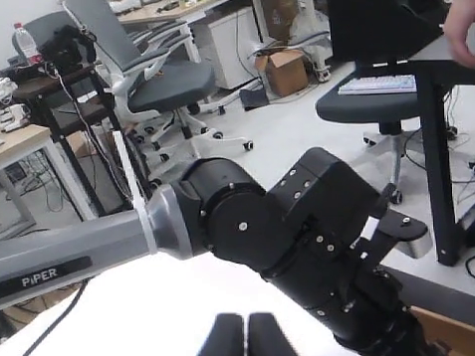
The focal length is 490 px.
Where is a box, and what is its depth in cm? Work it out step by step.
Pixel: (285, 70)
Edges: (277, 51), (287, 95)
Size in pixels = √((287 − 277)² + (95 − 51)²) = 45 px
True size ≈ 28.5 cm
Depth = focal length × true size ÷ size in pixels = 490 × 28.5 ÷ 45 = 310.3 cm
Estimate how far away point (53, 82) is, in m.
1.899
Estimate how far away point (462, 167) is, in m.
2.002
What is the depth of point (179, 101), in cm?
245.2
